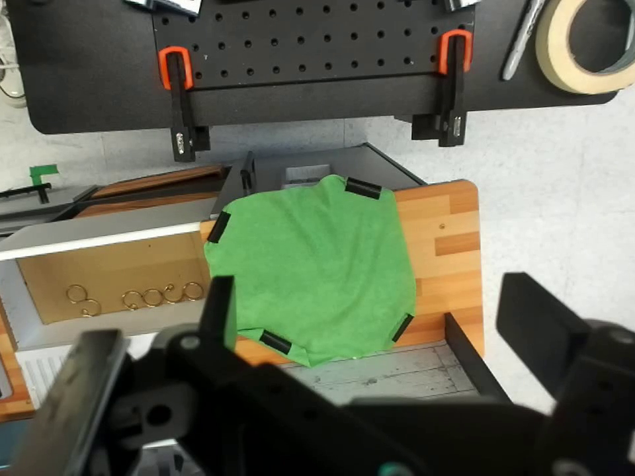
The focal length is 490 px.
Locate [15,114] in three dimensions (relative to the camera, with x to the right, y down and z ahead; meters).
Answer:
(-0.769, -0.315, 1.197)

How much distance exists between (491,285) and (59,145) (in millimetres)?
1256

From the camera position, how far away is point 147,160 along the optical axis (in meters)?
1.261

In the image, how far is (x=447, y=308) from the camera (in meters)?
0.756

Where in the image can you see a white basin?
[112,270]

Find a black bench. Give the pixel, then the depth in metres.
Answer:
(297,102), 0.510 metres

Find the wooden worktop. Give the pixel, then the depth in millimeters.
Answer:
[430, 212], 712 millimeters

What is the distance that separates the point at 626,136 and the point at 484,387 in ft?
3.344

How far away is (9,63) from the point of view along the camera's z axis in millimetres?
525

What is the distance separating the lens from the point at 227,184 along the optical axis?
909 mm

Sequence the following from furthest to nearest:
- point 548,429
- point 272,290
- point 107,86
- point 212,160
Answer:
point 212,160 > point 272,290 > point 107,86 > point 548,429

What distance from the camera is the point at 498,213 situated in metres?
1.381

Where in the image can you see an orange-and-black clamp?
(184, 116)

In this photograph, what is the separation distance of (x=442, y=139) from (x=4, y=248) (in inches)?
26.72

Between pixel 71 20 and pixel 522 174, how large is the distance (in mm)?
1189

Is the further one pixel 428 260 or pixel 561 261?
pixel 561 261

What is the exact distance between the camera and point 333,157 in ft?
3.660

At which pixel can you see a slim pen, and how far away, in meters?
(522, 42), 0.511 meters

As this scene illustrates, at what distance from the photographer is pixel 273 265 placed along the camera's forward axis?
0.713m

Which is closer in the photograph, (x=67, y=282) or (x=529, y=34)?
(x=529, y=34)

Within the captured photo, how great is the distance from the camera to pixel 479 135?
1.312 metres

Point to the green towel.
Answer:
(317, 265)

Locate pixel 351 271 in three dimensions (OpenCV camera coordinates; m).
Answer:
(0.050, 0.050, 0.723)
